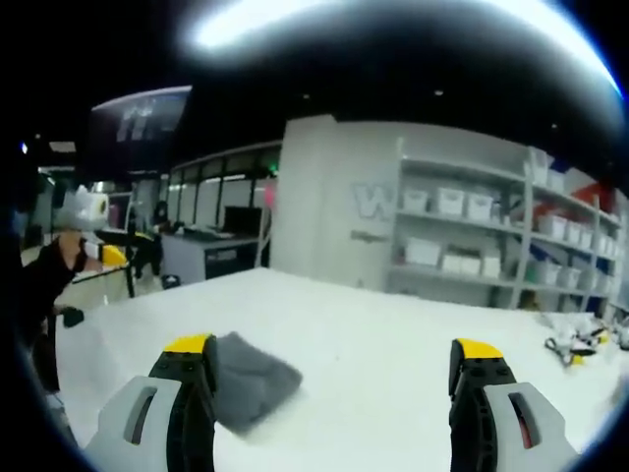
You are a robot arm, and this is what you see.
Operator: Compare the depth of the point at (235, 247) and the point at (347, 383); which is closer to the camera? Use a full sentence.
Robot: In the comparison between the point at (235, 247) and the point at (347, 383), the closer to the camera is the point at (347, 383).
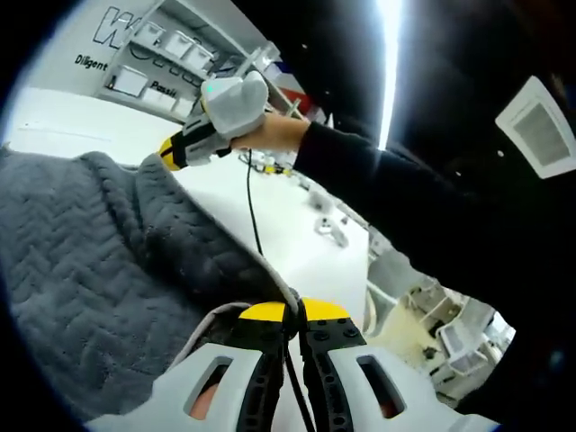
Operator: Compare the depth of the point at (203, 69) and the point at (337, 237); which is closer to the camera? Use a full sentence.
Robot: In the comparison between the point at (203, 69) and the point at (337, 237), the closer to the camera is the point at (337, 237).
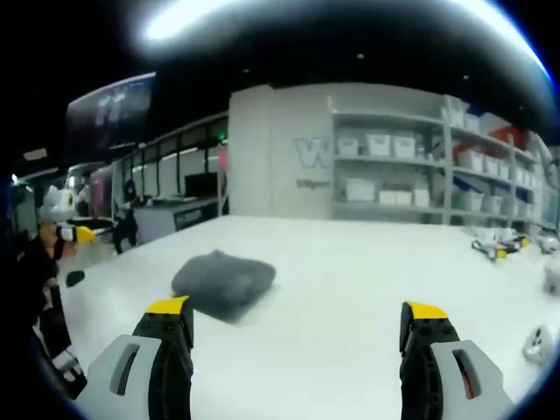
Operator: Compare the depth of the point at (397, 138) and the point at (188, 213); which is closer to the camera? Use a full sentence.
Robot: In the comparison between the point at (397, 138) and the point at (188, 213), the closer to the camera is the point at (397, 138).
